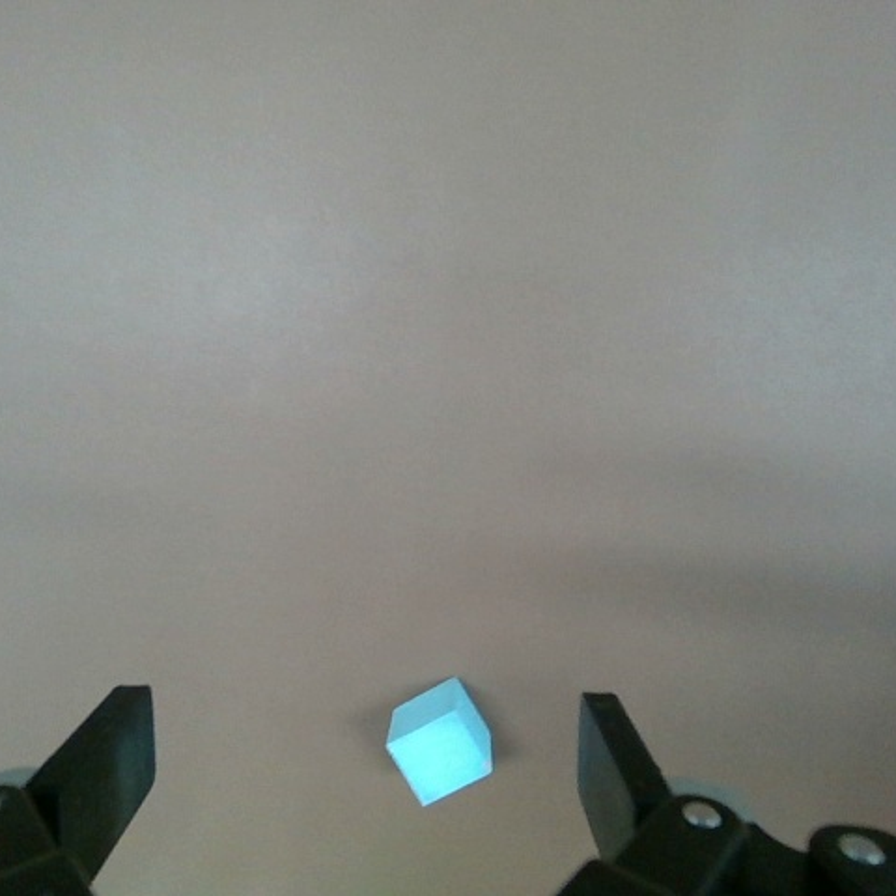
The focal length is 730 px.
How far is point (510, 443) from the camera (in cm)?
57.4
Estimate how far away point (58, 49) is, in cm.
55.5
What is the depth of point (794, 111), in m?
0.528
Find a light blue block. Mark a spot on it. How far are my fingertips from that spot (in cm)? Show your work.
Where the fingertips would meet: at (367, 729), depth ≈ 16.4 cm
Light blue block: at (437, 742), depth ≈ 55.3 cm
Ahead = object depth - fingertip depth = 55.3 - 16.4 = 38.9 cm
Right of the fingertips ≈ 2.9 cm
Down from the fingertips ≈ 15.7 cm
Straight-line distance = √(ahead² + right² + down²) = √(38.9² + 2.9² + 15.7²) = 42.0 cm
